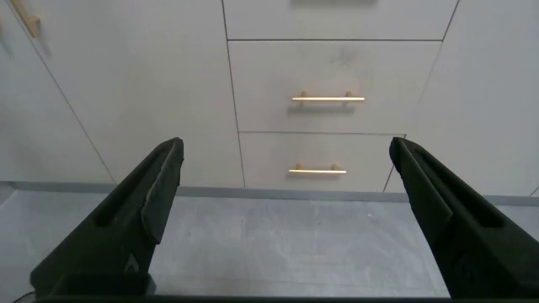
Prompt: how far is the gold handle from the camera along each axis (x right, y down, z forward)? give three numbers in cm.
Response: (-43.5, -24.0, 50.8)

